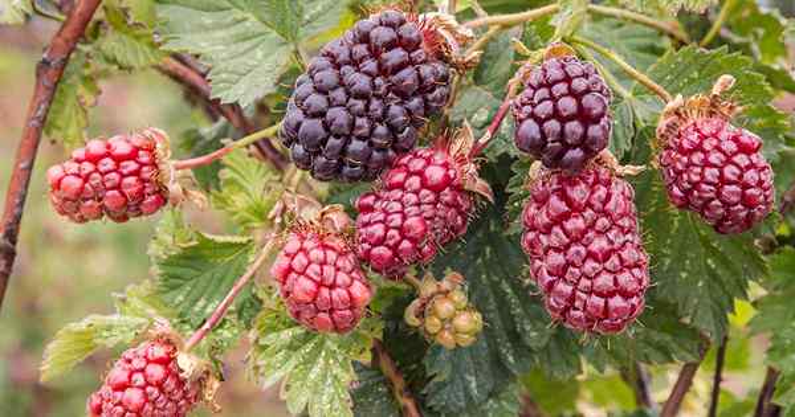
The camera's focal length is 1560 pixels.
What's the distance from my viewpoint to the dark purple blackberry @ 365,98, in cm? 27.9 centimeters
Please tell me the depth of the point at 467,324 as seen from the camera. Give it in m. 0.302 meters
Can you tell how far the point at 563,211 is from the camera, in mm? 272 millimeters
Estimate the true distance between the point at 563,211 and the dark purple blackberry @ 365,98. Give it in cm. 4.1 centimeters
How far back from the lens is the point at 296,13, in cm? 33.9 centimeters
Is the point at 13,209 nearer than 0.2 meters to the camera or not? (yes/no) no
